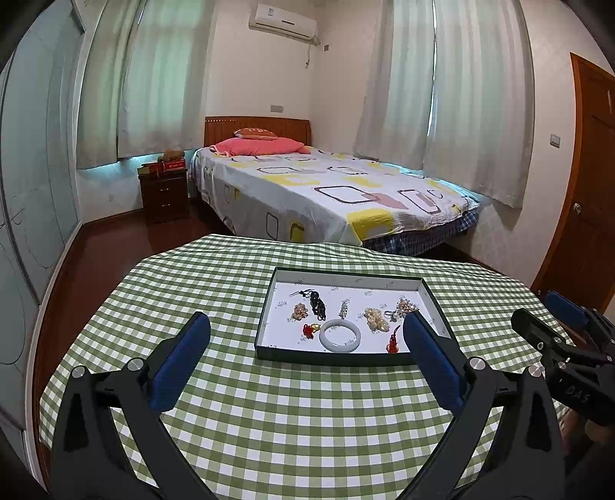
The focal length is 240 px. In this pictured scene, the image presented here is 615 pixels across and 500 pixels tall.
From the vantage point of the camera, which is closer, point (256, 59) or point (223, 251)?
point (223, 251)

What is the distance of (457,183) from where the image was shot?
151.4 cm

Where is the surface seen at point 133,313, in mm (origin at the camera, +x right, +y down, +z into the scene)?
(-336, 126, 354)

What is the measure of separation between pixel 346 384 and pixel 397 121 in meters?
2.125

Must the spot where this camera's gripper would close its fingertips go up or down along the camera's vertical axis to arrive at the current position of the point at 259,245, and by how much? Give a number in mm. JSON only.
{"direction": "up", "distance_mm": 41}

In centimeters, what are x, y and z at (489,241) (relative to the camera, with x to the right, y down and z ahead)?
(143.1, -5.1, 146.6)

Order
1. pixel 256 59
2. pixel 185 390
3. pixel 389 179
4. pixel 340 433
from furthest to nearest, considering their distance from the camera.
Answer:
pixel 256 59 → pixel 389 179 → pixel 185 390 → pixel 340 433

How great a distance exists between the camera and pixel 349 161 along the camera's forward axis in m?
1.993

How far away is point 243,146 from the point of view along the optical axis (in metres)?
1.982

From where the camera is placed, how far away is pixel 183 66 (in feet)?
5.086

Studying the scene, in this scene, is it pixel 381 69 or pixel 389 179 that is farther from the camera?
pixel 381 69

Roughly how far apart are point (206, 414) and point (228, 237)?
21.90 inches

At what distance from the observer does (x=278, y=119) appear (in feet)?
8.320

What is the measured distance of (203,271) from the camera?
1.661 feet

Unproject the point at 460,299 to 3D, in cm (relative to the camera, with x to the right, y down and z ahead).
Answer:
(37.0, 12.5, 48.0)

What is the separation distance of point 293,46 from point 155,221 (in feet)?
8.529

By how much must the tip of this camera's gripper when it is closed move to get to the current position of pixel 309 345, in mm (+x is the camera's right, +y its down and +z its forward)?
(2, 120, 227)

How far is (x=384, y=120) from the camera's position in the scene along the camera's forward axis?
6.142ft

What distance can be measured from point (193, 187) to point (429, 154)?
2.268 m

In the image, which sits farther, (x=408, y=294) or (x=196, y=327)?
(x=408, y=294)

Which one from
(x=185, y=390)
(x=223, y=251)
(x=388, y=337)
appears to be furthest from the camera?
(x=223, y=251)

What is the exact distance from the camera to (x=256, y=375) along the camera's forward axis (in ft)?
0.976

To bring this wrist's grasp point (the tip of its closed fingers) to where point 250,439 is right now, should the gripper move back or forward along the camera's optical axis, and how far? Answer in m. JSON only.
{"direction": "forward", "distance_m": 0.079}

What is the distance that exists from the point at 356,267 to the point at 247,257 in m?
0.269

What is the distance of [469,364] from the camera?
6.4cm

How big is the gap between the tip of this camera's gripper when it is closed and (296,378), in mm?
228

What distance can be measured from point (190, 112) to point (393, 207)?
2.112 meters
